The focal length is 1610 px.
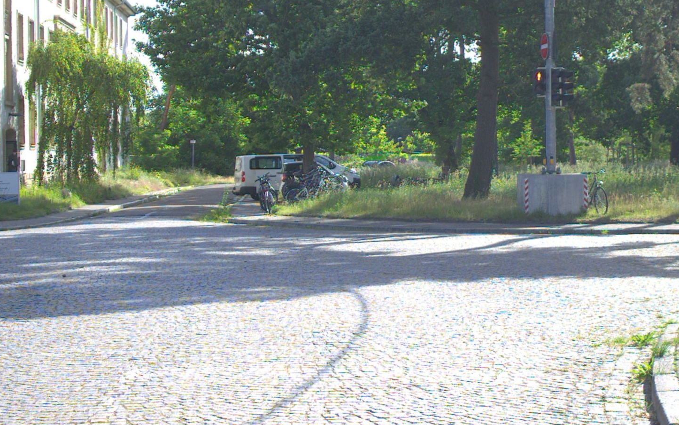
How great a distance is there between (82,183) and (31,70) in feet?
21.5

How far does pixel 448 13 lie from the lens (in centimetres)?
4457

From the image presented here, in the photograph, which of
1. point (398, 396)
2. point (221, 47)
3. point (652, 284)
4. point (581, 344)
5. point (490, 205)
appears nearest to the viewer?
point (398, 396)

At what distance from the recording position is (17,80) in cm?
6250

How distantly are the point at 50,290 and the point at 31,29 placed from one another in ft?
159

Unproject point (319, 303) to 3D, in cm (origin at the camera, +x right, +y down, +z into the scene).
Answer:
(-21, 95, 1689)

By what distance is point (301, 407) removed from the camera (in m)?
9.97

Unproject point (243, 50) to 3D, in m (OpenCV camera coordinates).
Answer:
(-3.35, -5.62, 56.19)

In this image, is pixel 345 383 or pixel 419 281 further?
pixel 419 281

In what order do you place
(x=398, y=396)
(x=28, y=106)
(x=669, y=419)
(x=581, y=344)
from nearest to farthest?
1. (x=669, y=419)
2. (x=398, y=396)
3. (x=581, y=344)
4. (x=28, y=106)

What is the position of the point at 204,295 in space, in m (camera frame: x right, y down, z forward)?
(-1.50, 0.91, 17.92)

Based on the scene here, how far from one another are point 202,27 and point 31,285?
37.9m

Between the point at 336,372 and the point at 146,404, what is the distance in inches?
78.5

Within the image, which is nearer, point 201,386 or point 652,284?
point 201,386

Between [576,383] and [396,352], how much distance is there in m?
1.82

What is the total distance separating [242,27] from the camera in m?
54.7

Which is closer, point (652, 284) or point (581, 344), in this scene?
point (581, 344)

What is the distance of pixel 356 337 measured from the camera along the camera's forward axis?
1361cm

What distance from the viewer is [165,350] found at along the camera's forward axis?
12857 millimetres

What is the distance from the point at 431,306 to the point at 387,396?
6209 millimetres

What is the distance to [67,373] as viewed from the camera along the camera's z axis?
38.3ft

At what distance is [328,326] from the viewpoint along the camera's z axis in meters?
14.6

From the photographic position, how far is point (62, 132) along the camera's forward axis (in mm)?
66556
